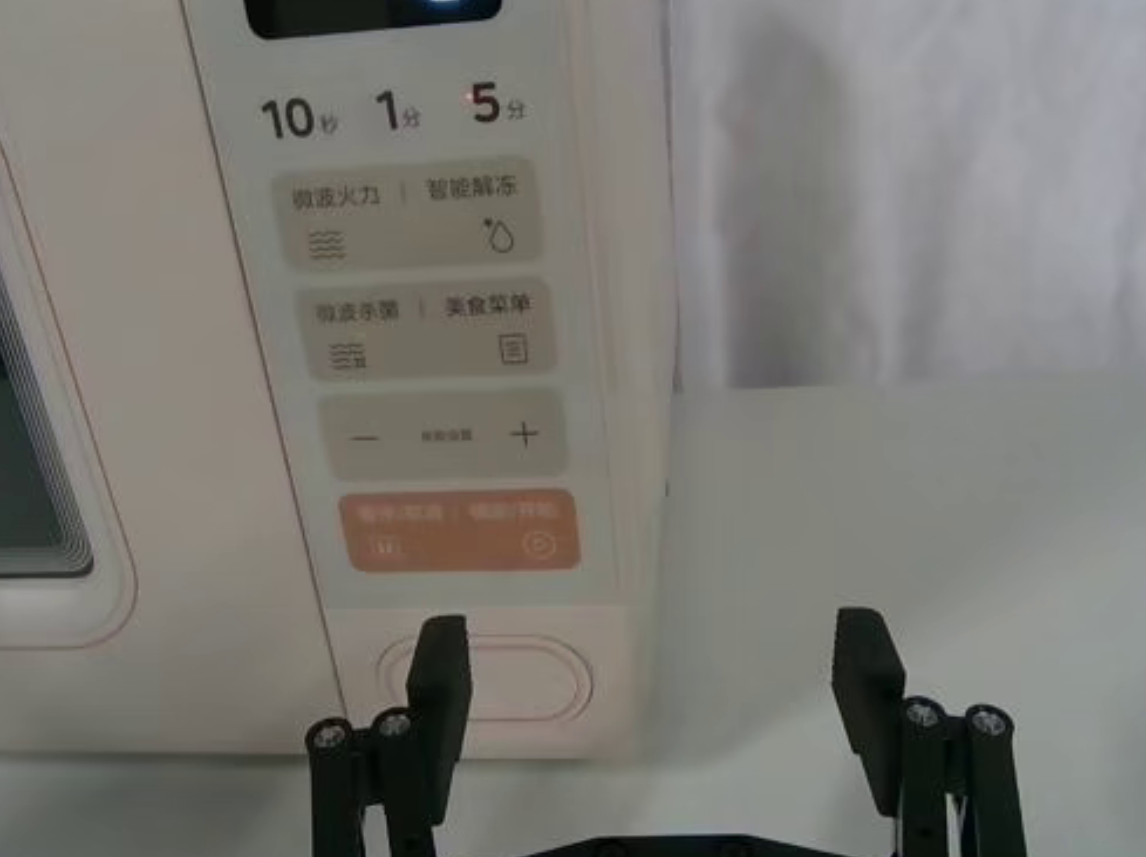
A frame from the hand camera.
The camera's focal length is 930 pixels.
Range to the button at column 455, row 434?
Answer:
21.7 cm
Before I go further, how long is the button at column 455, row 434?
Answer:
5.8 cm
